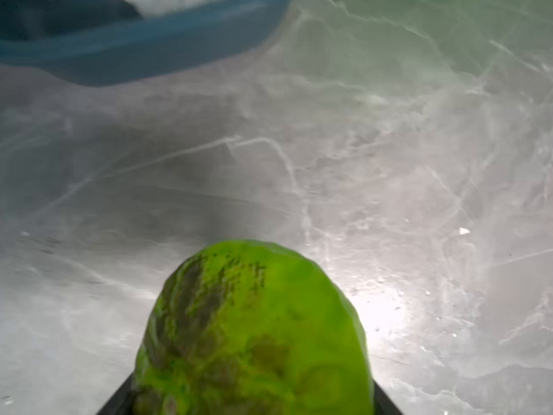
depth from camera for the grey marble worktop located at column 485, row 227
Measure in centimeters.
18.9cm
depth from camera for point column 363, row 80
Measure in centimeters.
17.4cm
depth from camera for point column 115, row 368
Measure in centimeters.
16.3cm
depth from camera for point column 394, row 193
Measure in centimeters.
18.0cm
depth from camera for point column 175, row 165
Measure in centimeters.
16.2cm
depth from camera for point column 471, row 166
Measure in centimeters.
18.6cm
